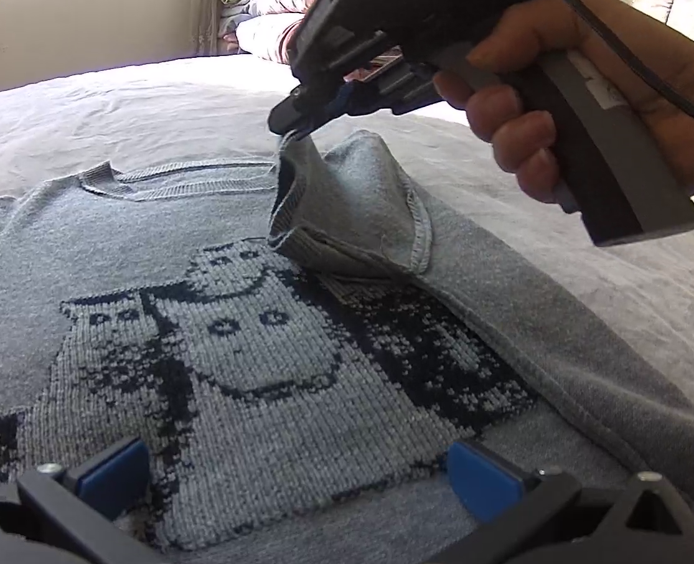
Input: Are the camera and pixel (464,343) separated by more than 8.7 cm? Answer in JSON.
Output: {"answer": true}
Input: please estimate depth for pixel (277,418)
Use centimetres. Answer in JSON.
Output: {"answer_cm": 15.4}
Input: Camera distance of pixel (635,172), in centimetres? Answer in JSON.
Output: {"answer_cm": 13.7}
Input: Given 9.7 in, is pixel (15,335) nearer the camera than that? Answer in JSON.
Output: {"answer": true}
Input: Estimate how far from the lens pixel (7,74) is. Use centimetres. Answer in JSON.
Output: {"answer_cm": 167.3}
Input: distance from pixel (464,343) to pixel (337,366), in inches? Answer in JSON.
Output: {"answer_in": 2.4}
